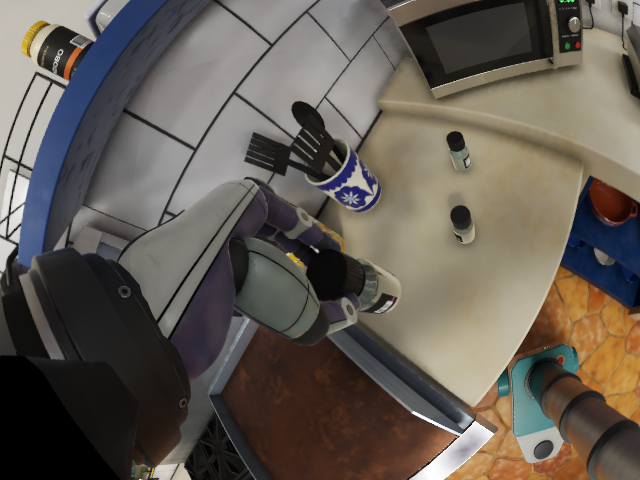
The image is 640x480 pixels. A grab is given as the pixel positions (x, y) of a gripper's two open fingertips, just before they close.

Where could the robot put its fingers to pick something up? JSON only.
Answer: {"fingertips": [[445, 150], [469, 144]]}

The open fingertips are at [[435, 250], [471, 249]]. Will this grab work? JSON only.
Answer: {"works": false, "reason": "misses"}

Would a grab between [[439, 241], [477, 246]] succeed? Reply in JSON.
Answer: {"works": false, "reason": "misses"}

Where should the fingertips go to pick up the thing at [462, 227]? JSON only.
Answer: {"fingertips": [[447, 226], [476, 217]]}

